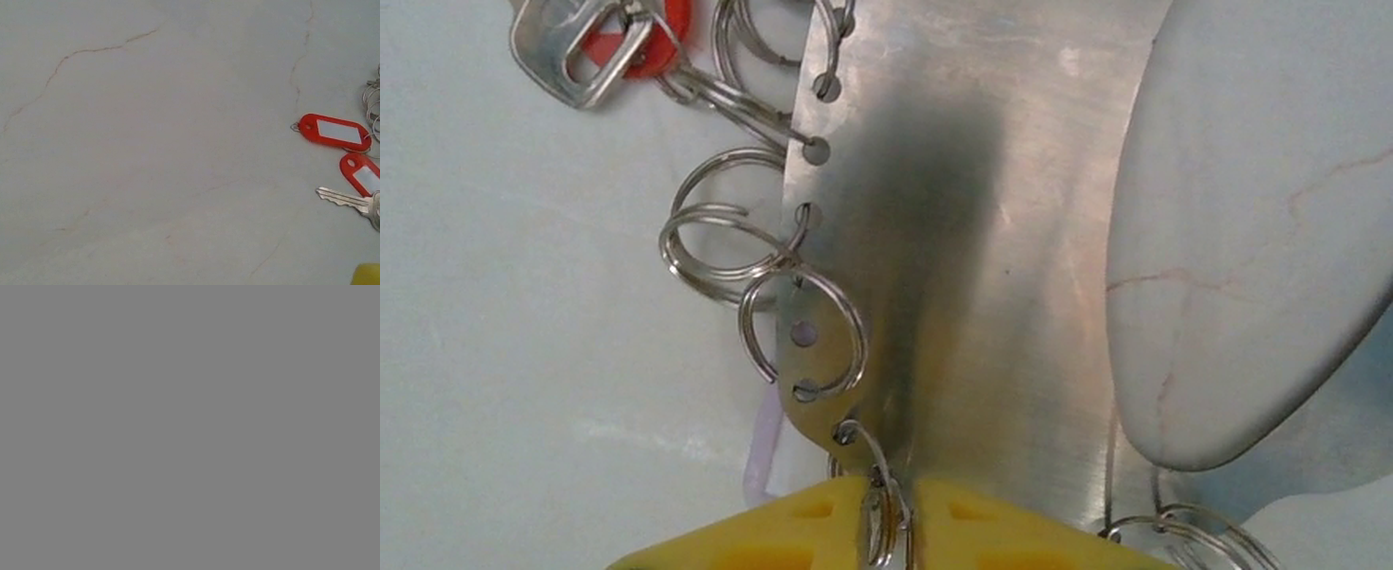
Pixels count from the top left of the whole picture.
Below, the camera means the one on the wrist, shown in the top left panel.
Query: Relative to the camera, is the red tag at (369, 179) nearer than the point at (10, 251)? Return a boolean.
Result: false
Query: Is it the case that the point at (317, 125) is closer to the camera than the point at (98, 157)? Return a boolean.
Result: false
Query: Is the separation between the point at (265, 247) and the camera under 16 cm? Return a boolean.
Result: false
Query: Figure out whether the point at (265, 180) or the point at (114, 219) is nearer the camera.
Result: the point at (114, 219)
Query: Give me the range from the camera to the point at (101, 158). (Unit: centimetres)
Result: 19.9 cm
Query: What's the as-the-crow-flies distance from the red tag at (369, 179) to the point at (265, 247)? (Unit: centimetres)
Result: 8.8 cm
